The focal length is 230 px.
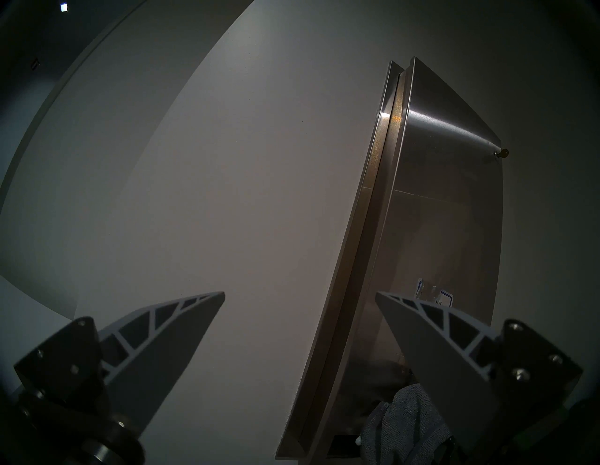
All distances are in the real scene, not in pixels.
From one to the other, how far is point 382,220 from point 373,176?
85mm

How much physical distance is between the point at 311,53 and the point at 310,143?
174mm

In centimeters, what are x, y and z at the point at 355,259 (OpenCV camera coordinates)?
(8.0, 3.6, 31.7)

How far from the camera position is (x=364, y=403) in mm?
253

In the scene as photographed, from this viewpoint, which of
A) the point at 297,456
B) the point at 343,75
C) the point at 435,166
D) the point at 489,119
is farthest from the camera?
the point at 489,119

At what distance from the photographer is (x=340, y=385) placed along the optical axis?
244mm

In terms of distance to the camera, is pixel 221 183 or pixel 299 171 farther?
pixel 299 171

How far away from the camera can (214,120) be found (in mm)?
281

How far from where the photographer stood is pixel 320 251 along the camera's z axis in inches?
12.27

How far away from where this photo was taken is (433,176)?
33.6 centimetres

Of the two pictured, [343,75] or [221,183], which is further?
[343,75]

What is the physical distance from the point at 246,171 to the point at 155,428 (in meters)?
0.332

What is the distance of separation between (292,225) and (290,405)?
0.770 ft

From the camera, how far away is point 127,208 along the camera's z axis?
23.5 cm

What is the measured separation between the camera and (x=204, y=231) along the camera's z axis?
262 mm

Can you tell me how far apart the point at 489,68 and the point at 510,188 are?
484 mm

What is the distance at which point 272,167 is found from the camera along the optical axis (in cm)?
30.1

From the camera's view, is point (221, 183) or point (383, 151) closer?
point (221, 183)

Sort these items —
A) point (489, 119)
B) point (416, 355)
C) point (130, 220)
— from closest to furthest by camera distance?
point (416, 355) → point (130, 220) → point (489, 119)

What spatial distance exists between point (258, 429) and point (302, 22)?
25.23 inches

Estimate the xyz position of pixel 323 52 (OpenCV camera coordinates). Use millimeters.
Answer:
(42, -317, 360)

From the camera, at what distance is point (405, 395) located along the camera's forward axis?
24.3cm

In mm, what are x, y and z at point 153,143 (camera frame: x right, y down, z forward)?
(-176, -108, 252)
